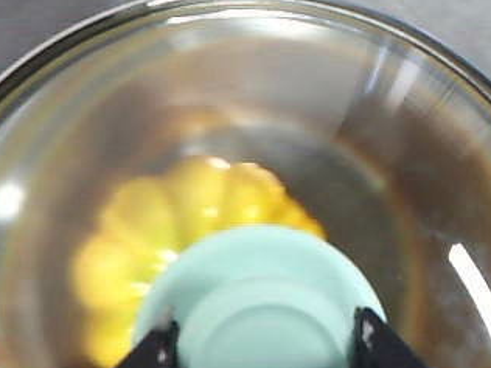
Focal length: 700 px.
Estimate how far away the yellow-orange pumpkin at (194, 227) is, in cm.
16.2
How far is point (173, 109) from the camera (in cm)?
16.1
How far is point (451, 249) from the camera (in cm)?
16.0
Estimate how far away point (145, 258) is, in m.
0.165
